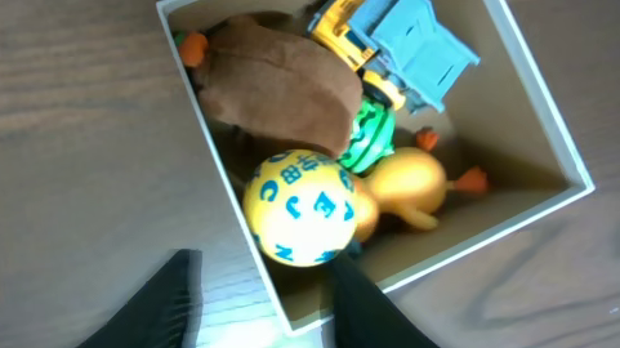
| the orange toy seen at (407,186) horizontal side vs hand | Right |
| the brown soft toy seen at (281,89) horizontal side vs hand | Right |
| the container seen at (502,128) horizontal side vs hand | Right |
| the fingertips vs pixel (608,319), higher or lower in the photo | Higher |
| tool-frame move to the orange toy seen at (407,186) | 0.102 m right, 0.086 m down and 0.160 m forward |
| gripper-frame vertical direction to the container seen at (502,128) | Down |
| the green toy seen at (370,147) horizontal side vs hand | Right |
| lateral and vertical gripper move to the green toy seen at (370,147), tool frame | 0.075 m right and 0.060 m down |
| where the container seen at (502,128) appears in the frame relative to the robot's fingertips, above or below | Above |
